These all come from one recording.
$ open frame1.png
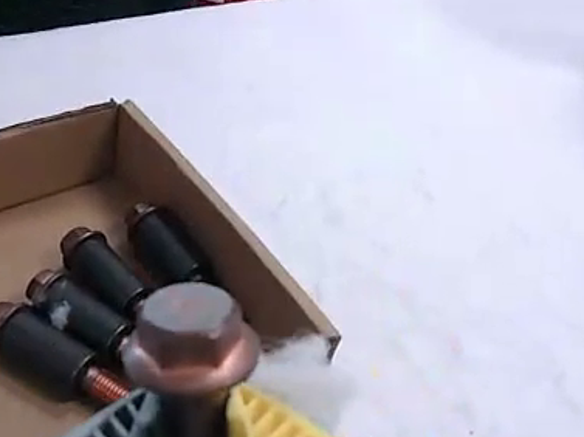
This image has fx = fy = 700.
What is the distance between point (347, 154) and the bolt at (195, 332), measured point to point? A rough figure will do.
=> 11 inches
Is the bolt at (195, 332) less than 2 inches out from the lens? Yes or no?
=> no
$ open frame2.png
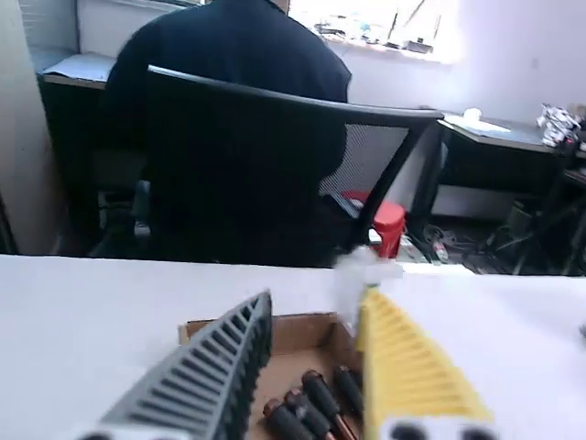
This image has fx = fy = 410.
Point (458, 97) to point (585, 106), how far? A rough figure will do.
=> 21 inches
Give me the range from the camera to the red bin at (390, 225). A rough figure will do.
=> 58 inches
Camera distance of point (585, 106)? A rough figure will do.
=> 73 inches
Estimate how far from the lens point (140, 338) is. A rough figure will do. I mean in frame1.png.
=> 4 inches
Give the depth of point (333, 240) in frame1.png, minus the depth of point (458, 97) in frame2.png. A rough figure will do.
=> -68 inches
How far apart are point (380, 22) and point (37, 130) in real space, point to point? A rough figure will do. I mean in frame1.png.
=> 11 inches
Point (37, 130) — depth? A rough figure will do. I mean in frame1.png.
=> 11 inches
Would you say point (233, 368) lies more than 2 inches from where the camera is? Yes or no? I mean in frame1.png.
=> yes
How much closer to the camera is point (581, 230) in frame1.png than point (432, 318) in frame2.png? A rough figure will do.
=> 5 inches
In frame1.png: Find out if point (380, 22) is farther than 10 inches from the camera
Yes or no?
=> yes
